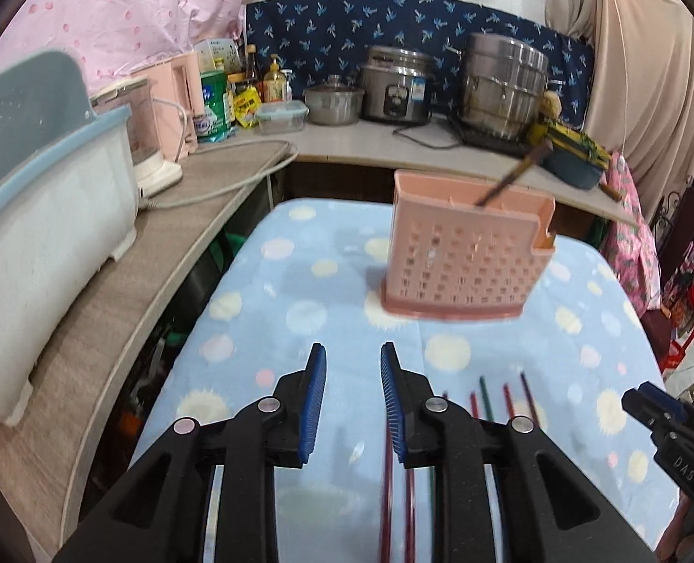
Can you tell me whether the spot at pixel (470,189) or the spot at pixel (253,292) is closer to the camera?
Closer: the spot at pixel (470,189)
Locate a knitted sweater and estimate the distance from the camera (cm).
The camera can't see the knitted sweater from here.
is there a blue dotted tablecloth here
Yes.
What's the distance to the steel pot seen at (505,87) from the camera position? A rough figure will do.
I'd say 56 cm.
At which pixel can you see a pink perforated utensil holder, and how far away, in cm?
(463,262), 26 cm
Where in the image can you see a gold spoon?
I can't spot any gold spoon.
Who's closer to the camera, the spot at pixel (212,440) or the spot at pixel (520,115)?
That would be the spot at pixel (212,440).
